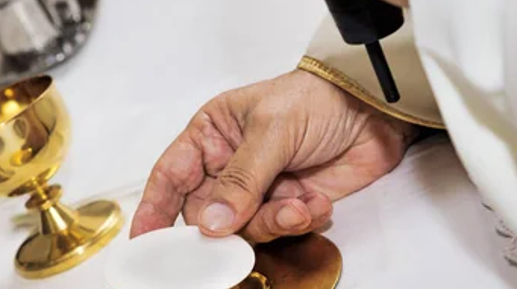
(1) How far off is the black microphone from whoever took this picture?
Solution: It's roughly 68.8 cm from the lens.
(2) Straight-line distance, the white wafer on plate at (x=178, y=265) to the silver tray at (x=53, y=52)?
Solution: Around 45.3 cm.
(3) What's the camera depth reading for the silver tray?
Solution: Close to 111.5 cm.
(4) Could you check if point (x=346, y=88) is closer to the camera than 100 cm?
Solution: Yep.
